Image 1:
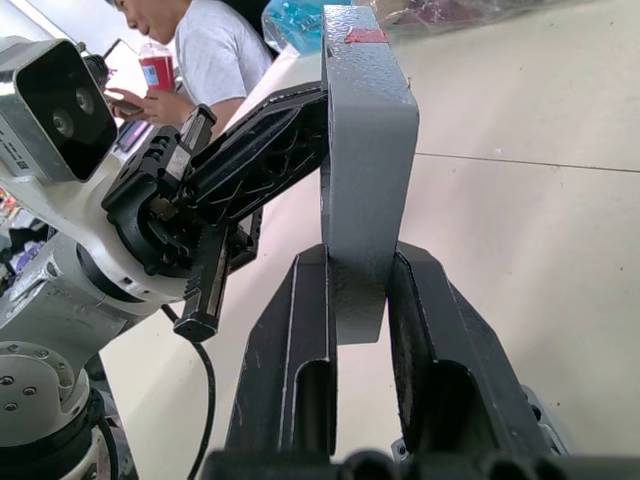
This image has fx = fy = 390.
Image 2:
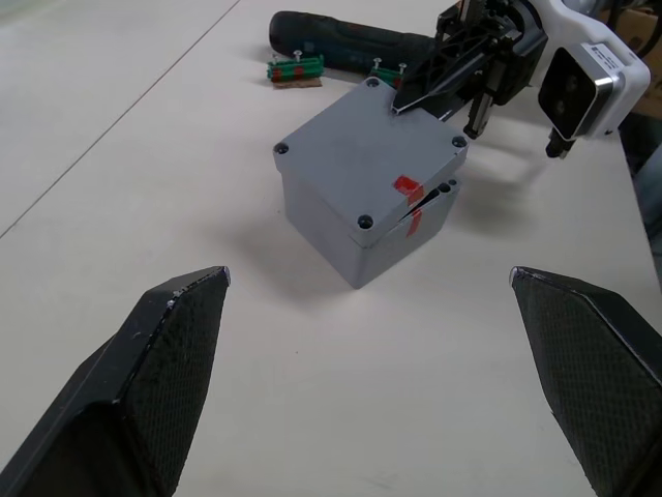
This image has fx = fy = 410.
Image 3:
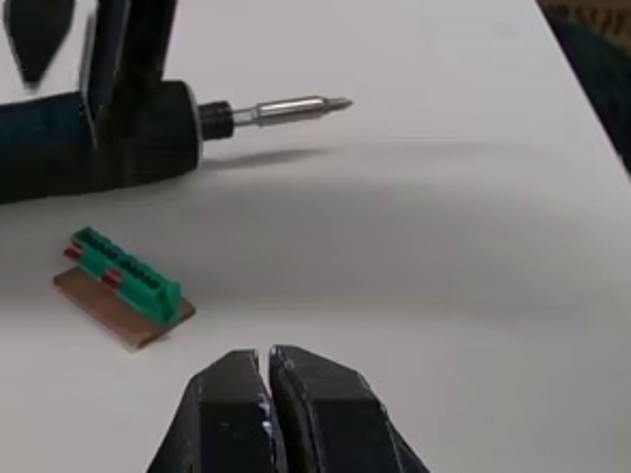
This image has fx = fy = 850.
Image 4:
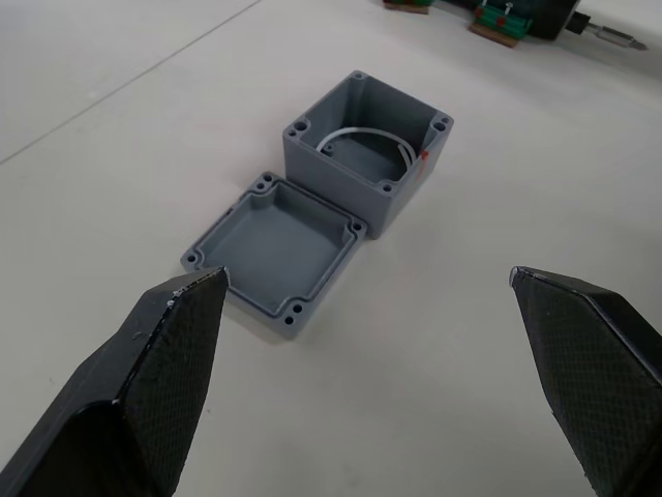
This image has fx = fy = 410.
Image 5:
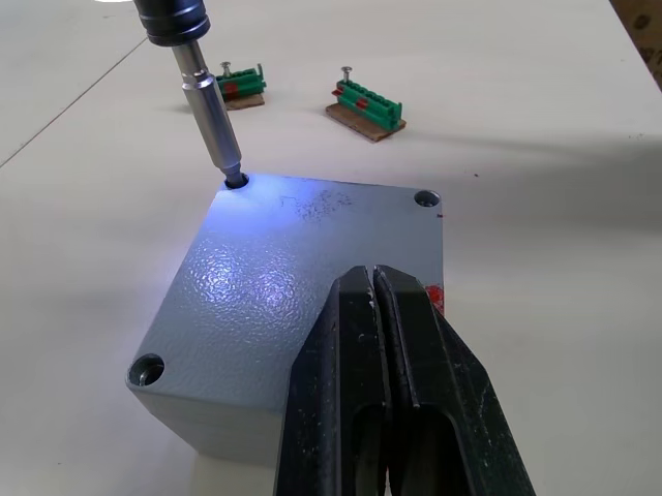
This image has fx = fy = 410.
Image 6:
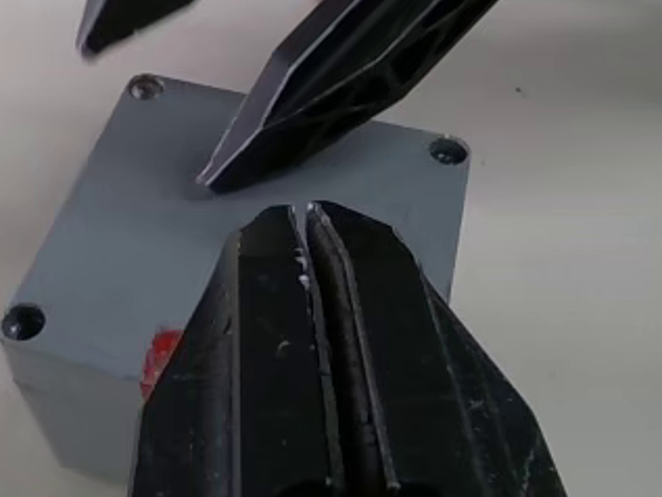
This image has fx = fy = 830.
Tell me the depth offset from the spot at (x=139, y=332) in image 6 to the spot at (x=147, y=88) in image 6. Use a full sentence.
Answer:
The spot at (x=147, y=88) in image 6 is more remote from the camera than the spot at (x=139, y=332) in image 6 by 27 mm.
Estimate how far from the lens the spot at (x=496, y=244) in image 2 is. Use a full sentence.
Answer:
Looking through the camera, the spot at (x=496, y=244) in image 2 is about 259 mm away.
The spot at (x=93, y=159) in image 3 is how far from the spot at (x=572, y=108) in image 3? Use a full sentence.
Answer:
From the spot at (x=572, y=108) in image 3 to the spot at (x=93, y=159) in image 3 it is 225 mm.
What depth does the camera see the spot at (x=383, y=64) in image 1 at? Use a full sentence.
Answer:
The camera is separated from the spot at (x=383, y=64) in image 1 by 88 mm.
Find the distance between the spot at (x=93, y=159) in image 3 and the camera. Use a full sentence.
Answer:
Along the camera's viewing axis, the spot at (x=93, y=159) in image 3 is 314 mm out.
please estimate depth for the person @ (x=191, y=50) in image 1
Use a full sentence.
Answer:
The person @ (x=191, y=50) in image 1 sits 890 mm from the camera.
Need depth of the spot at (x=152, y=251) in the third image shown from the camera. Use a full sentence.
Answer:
Measured from the camera, the spot at (x=152, y=251) in the third image shown is 306 mm away.
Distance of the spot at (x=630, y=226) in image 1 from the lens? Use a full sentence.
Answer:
From where the picture was taken, the spot at (x=630, y=226) in image 1 is about 202 mm away.
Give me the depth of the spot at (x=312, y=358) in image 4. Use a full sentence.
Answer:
The range from the camera to the spot at (x=312, y=358) in image 4 is 204 mm.
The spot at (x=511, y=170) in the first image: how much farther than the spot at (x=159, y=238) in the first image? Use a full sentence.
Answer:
Relative to the camera, the spot at (x=511, y=170) in the first image is deeper than the spot at (x=159, y=238) in the first image by 118 mm.
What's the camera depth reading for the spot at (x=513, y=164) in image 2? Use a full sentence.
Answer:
The picture puts the spot at (x=513, y=164) in image 2 at a depth of 307 mm.
